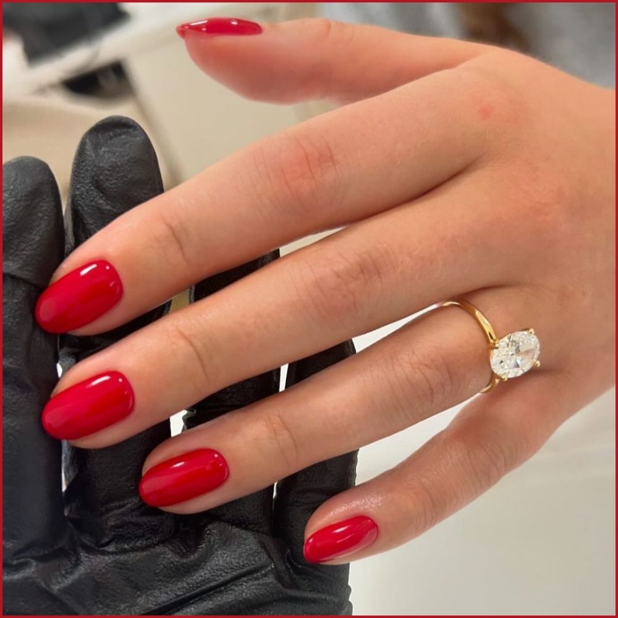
**Question:** Tell me the width of the sparkling gemstone at <515, 354> in the real world. (Unit: centimetres) Return JSON.
**Answer:** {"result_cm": 0.8}

**Question:** Give me the range from the camera to the sparkling gemstone at <515, 354>. (Unit: centimetres) Return JSON.
**Answer:** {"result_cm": 20.3}

